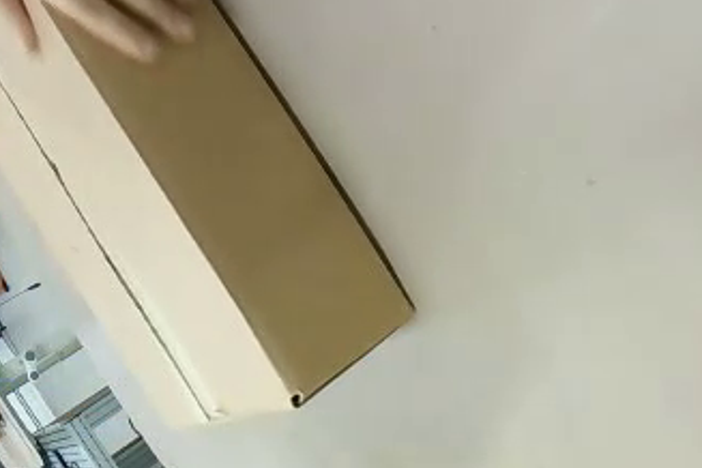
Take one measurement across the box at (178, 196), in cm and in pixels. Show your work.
Physical span ≈ 27.0 cm
Endpoints: (41, 7), (319, 389)
Span in pixels = √((319 - 41)² + (389 - 7)²) = 472 px
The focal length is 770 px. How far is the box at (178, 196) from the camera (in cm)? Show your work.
Distance = focal length · physical span / span in pixels = 770 · 27.0 / 472 = 44.0 cm
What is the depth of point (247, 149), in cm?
44.6
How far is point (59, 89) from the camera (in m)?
0.44
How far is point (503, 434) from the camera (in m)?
0.48
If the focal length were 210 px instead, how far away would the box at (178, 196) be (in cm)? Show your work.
Distance = focal length · physical span / span in pixels = 210 · 27.0 / 472 = 12.0 cm
